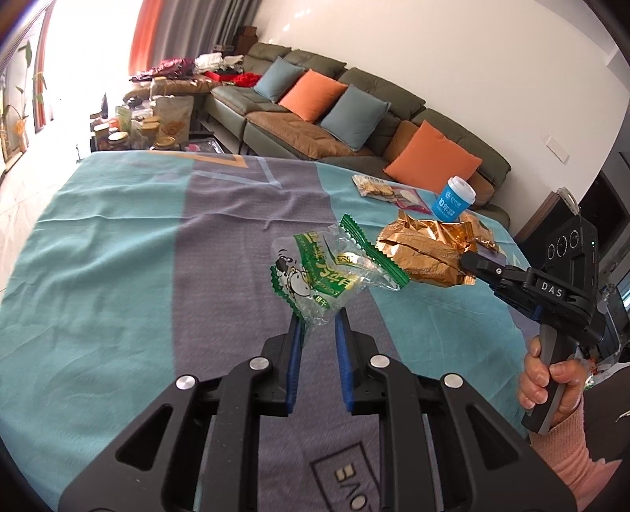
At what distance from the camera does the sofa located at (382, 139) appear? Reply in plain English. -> Roughly 137.9 centimeters from the viewpoint.
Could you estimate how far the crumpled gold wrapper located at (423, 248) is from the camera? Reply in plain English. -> Estimated at 18.9 centimeters.
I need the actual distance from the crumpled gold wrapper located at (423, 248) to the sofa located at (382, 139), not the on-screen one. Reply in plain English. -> My estimate is 142.5 centimeters.
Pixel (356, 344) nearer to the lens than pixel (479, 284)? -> Yes
